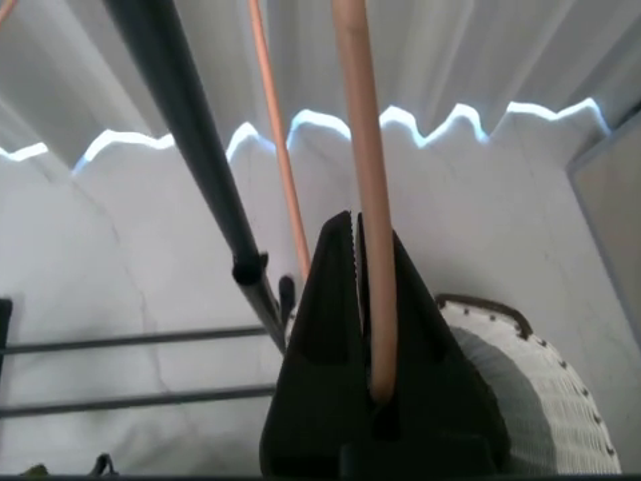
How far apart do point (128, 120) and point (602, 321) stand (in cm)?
135.0

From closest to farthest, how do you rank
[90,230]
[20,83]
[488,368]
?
[488,368] < [20,83] < [90,230]

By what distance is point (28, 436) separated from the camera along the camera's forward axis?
981 mm

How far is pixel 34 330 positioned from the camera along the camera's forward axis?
106.6 centimetres

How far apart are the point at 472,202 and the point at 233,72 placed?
2.349ft

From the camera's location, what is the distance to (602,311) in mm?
1108

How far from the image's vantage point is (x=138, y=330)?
107.1 centimetres

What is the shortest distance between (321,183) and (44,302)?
781mm

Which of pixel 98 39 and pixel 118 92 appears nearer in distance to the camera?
pixel 98 39

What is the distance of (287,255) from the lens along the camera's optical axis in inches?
44.92

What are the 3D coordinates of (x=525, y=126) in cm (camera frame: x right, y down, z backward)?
(61.0, -34.1, -128.7)

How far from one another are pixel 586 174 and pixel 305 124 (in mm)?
804

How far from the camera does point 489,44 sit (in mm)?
1005

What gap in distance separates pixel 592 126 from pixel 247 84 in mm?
1014

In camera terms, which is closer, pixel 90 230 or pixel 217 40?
pixel 217 40

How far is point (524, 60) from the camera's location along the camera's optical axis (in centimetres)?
103.4

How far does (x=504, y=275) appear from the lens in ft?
3.726

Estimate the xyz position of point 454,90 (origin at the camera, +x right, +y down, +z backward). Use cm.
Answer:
(35.2, -39.6, -113.8)

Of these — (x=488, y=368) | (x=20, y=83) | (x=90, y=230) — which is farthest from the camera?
(x=90, y=230)

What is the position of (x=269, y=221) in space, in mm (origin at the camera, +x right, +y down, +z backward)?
(-140, -53, -1176)

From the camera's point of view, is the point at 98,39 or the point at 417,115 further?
the point at 417,115

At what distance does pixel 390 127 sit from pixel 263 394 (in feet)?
2.674

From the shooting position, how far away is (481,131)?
1.275 meters
